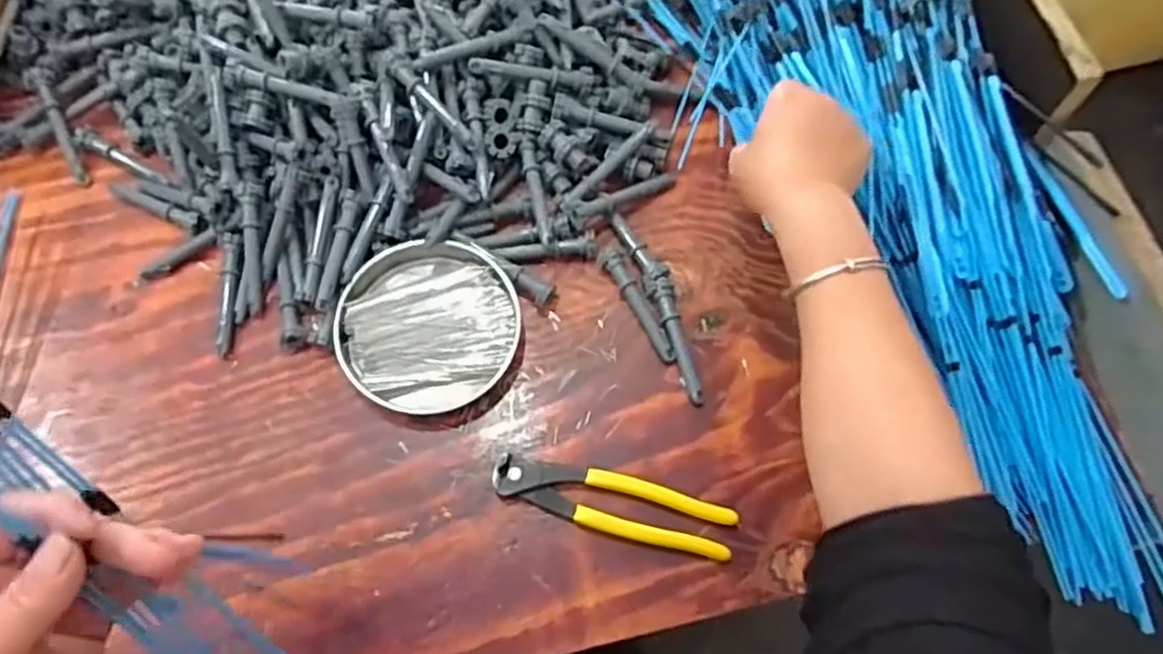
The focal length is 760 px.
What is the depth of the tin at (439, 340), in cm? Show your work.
Edge pixels: (332, 328), (522, 328)
True size: about 14.1 cm
Size in the image = 522 - 332 = 190 px
Depth = focal length * true size / size in the image = 760 * 14.1 / 190 = 56.4 cm
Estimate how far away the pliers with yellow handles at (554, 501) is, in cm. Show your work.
Edge pixels: (491, 476), (729, 546)
True size: about 17.2 cm
Size in the image = sqrt((729 - 491)^2 + (546 - 476)^2) = 248 px
Depth = focal length * true size / size in the image = 760 * 17.2 / 248 = 52.7 cm
